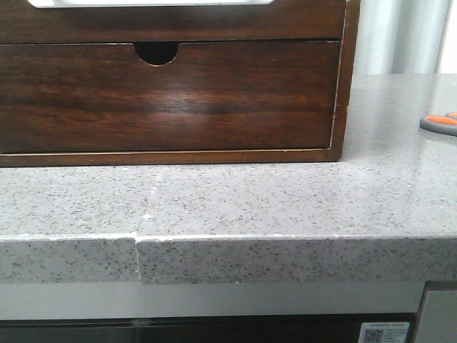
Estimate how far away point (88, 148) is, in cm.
34.0
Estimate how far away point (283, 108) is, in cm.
32.8
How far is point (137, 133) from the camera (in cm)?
33.4
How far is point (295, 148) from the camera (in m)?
0.343
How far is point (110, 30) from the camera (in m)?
0.302
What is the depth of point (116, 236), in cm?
24.1
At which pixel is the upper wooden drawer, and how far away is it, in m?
(21, 23), 0.299 m
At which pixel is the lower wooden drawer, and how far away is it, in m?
(102, 97), 0.322 m
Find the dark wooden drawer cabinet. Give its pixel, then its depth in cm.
(275, 81), 31.9 cm
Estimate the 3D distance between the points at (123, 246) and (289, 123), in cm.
18.6
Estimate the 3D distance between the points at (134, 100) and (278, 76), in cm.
13.3
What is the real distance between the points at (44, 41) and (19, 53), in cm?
2.6
